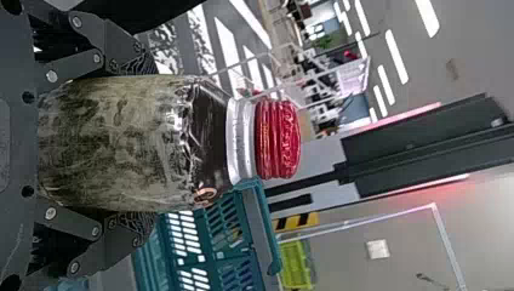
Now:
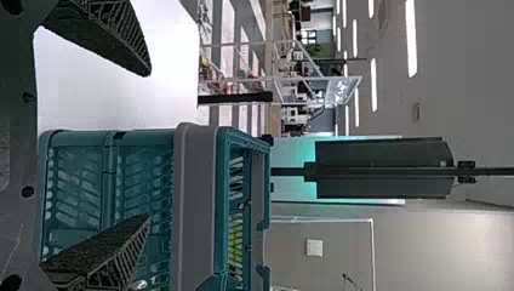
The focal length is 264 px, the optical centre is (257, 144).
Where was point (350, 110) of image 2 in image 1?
[381, 90]
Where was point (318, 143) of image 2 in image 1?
[344, 140]
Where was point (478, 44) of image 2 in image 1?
out of view
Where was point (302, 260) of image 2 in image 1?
[368, 266]
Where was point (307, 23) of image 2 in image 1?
[310, 19]
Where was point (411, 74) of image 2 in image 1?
[432, 33]
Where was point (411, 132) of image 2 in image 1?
[454, 93]
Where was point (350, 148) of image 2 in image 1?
[380, 135]
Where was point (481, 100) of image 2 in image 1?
out of view
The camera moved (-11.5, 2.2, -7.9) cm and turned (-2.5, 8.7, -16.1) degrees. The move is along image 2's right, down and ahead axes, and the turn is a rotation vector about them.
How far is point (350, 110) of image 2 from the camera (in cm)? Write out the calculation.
Same point in image 1: (381, 90)
Lens distortion: small
Corrected for the turn = (381, 90) rotated by (2.5, -8.7, 16.1) degrees = (347, 111)
Shift in x = 347 - 350 = -3 px, too small to triangulate
Estimated depth ≈ 637.5 cm
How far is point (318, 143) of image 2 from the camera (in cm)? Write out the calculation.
Same point in image 1: (344, 140)
Lens distortion: small
Corrected for the turn = (344, 140) rotated by (2.5, -8.7, 16.1) degrees = (301, 147)
Shift in x = 301 - 318 = -17 px
Pixels from centre = 301 - 257 = 44 px
Depth = (focal length · move right - pixels from centre · move ahead) / shift = (264 · (-11.5) - 44 · (-7.9)) / (-17) = (-3036 - (-347.6)) / (-17) = -2688.4 / (-17) = 158.1 cm
